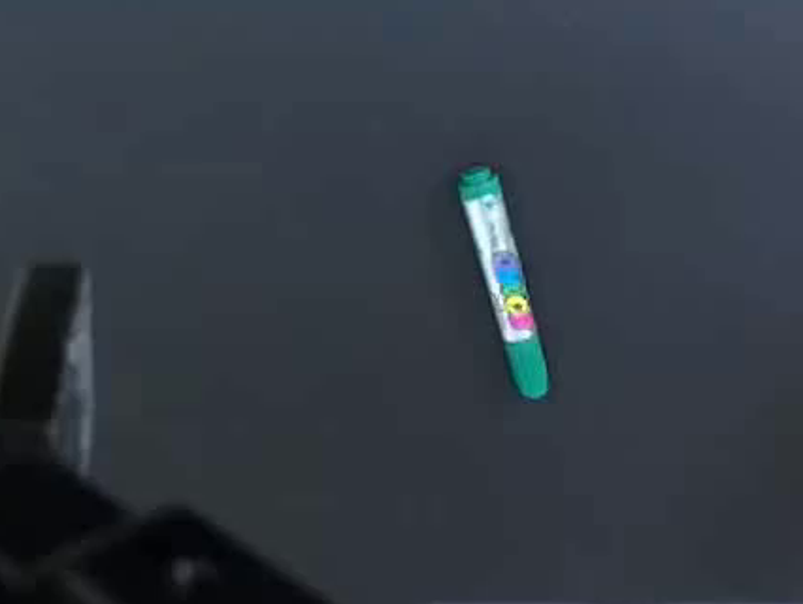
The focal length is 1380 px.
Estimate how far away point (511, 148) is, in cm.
66.1
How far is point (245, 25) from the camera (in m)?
0.67
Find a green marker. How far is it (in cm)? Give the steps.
Pixel: (481, 191)
Edge pixels: (474, 169), (536, 399)
Size in the image = sqrt((536 - 474)**2 + (399 - 169)**2) = 238 px
Real size ~ 12.0 cm
Depth = focal length * real size / size in the image = 1380 * 12.0 / 238 = 69.6 cm
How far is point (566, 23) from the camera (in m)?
0.64
